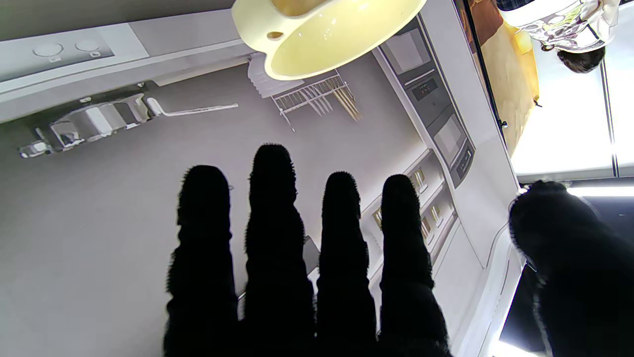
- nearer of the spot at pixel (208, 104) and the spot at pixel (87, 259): spot at pixel (87, 259)
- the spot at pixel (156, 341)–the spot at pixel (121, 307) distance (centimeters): 6.3
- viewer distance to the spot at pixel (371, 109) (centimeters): 69.7
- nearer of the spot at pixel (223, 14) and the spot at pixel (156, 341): spot at pixel (156, 341)
